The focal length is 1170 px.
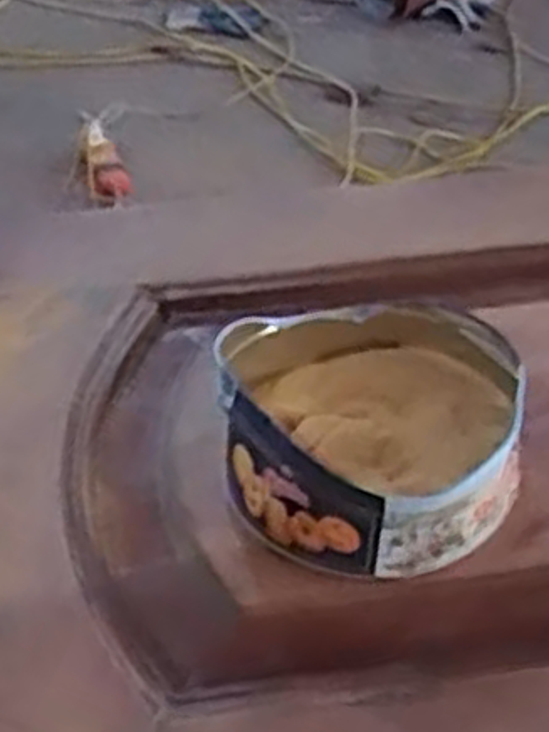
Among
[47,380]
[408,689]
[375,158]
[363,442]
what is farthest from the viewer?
[375,158]

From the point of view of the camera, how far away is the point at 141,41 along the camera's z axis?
98.56 inches

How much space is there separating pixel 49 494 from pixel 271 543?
0.393 feet

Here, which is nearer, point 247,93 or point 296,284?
point 296,284

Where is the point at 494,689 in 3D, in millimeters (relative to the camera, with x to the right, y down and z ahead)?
(95, 140, 496)

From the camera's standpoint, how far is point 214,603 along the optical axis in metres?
0.552

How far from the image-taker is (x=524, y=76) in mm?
2358

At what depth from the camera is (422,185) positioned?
219.0 cm

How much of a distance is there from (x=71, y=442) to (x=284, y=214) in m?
1.611

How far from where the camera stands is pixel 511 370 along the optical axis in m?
0.584

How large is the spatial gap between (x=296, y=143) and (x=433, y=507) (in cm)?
181.5

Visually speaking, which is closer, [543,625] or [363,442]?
[543,625]

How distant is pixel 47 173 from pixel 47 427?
5.241 ft

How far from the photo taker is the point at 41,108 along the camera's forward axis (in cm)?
233.4

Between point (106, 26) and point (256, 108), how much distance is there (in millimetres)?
445

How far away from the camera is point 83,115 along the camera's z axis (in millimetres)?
2276

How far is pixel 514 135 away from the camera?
7.200 ft

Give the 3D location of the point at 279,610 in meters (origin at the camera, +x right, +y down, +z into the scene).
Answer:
(0.003, 0.114, 0.542)

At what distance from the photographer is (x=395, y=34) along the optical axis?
2.495 metres

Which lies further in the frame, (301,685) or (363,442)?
(363,442)

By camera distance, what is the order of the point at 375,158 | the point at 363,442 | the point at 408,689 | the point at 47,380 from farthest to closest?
1. the point at 375,158
2. the point at 47,380
3. the point at 363,442
4. the point at 408,689

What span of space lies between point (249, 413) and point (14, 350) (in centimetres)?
19.2

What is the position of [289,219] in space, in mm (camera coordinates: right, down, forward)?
(30, -272, 2201)
